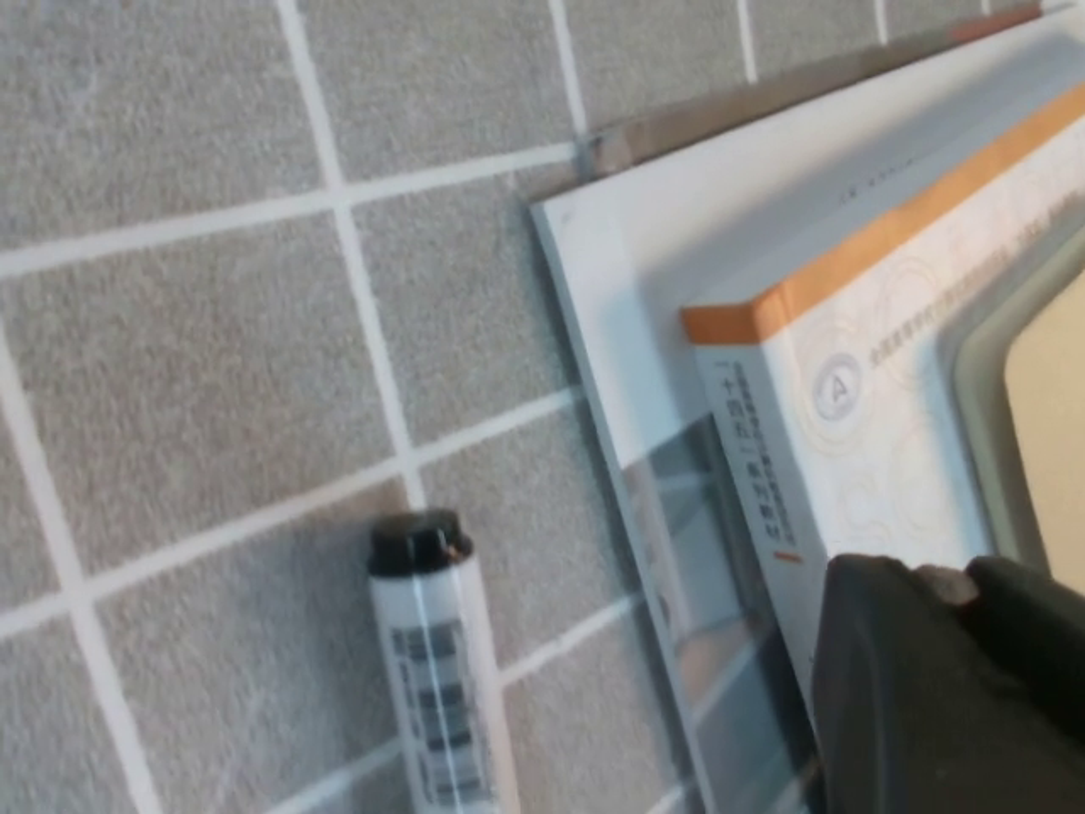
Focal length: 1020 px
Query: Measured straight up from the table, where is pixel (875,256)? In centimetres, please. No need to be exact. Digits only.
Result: 2
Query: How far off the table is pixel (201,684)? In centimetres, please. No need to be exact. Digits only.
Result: 0
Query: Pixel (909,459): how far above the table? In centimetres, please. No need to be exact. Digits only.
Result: 2
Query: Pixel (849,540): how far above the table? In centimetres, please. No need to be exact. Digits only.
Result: 2
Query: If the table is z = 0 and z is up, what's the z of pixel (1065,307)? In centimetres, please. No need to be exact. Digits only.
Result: 3
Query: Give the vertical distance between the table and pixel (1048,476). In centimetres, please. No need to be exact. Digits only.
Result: 3
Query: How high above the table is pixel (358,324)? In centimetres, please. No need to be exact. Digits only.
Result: 0
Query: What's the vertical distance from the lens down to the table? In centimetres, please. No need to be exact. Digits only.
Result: 13
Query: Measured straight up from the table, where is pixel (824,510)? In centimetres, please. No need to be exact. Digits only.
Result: 2
